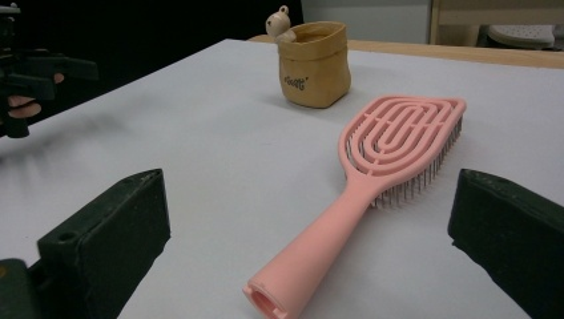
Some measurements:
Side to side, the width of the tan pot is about 75 millimeters.
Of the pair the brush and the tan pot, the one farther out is the tan pot.
